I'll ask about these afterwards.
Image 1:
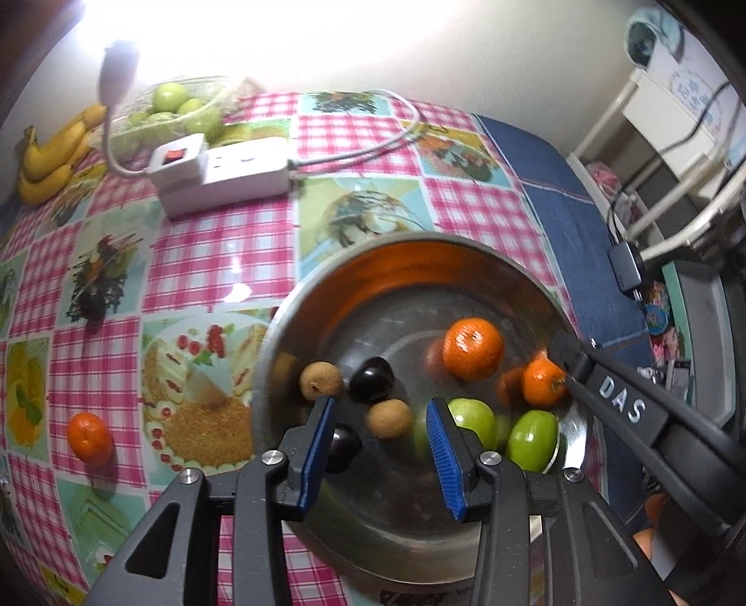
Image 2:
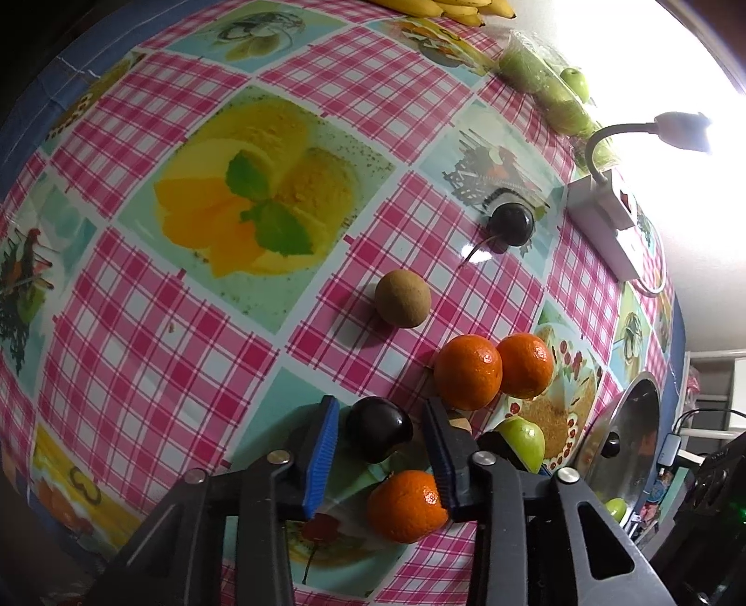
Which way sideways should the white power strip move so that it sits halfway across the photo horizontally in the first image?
right
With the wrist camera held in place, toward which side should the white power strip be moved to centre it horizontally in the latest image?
left
